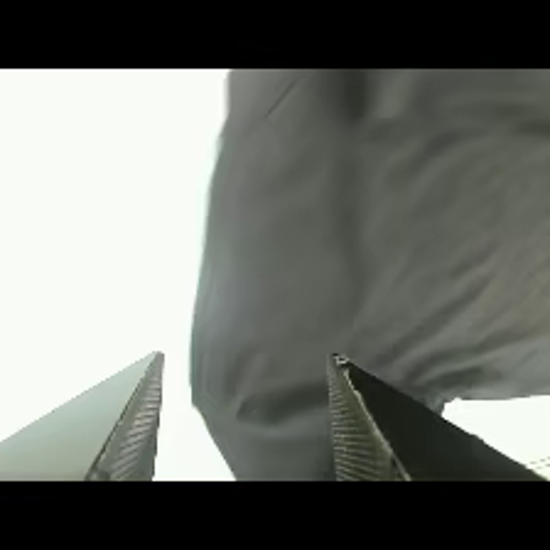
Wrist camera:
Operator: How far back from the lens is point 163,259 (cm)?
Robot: 26.0cm
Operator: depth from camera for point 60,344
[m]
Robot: 0.259m
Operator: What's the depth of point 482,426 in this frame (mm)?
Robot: 528mm
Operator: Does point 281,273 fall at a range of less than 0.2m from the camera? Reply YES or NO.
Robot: NO
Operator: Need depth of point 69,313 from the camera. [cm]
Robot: 25.1cm
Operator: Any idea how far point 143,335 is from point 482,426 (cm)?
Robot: 37.1cm
